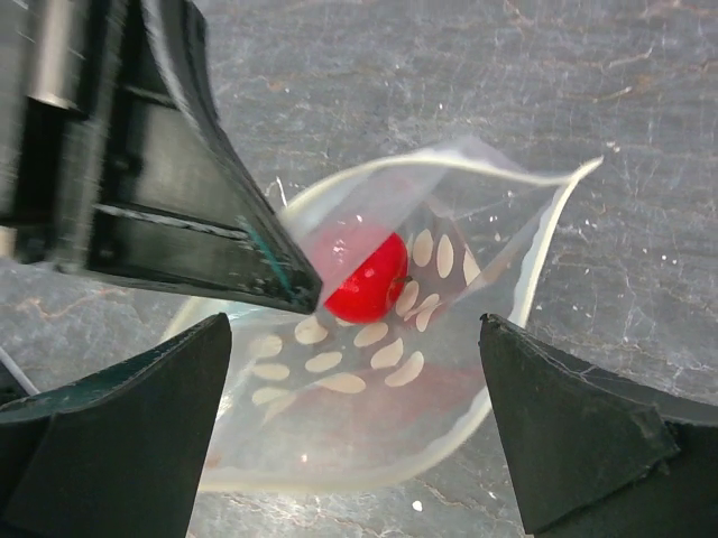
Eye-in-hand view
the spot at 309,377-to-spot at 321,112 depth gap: 0.107 m
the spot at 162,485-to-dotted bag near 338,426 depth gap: 0.263 m
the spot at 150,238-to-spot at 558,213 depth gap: 0.222 m
